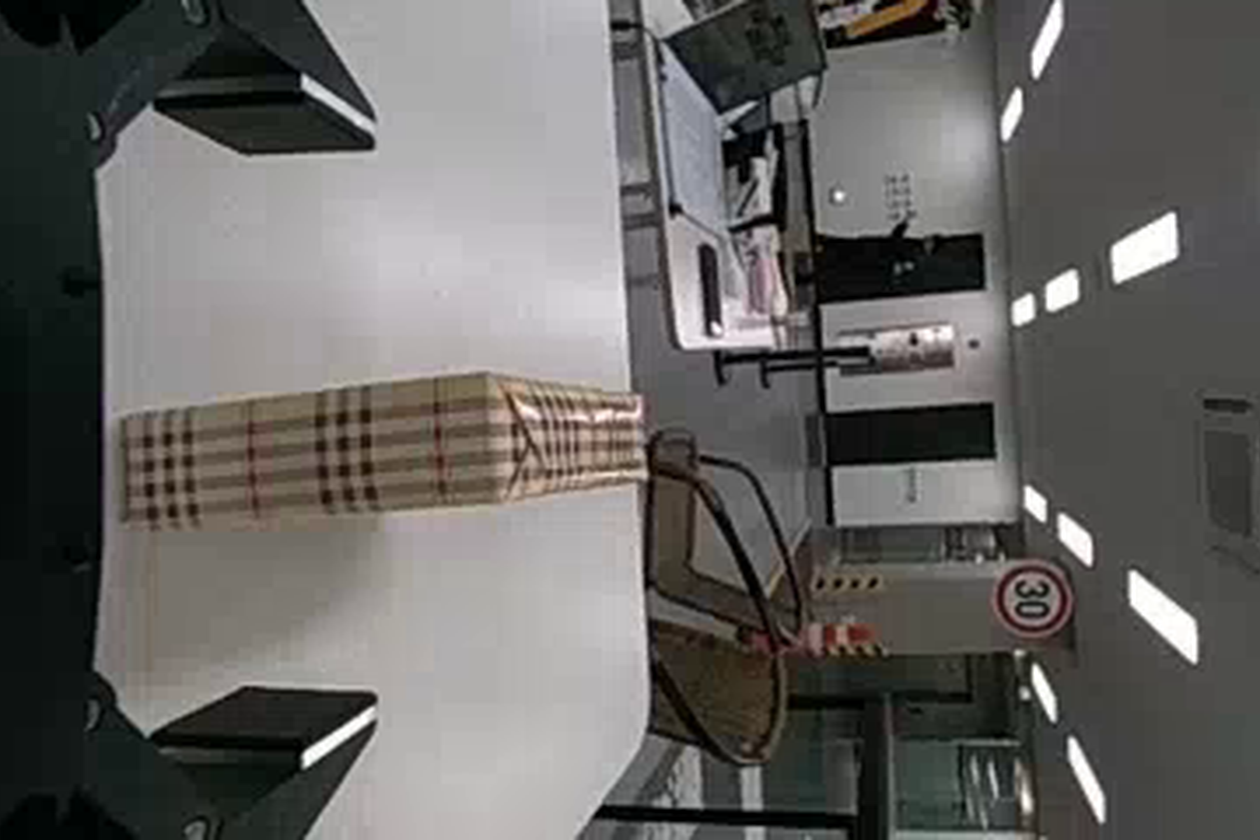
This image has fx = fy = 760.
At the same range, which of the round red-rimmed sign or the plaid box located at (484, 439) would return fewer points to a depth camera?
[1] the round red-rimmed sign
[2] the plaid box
[2]
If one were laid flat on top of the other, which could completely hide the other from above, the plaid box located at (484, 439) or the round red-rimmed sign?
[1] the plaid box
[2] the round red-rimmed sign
[2]
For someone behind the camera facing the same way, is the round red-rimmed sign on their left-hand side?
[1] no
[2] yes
[1]
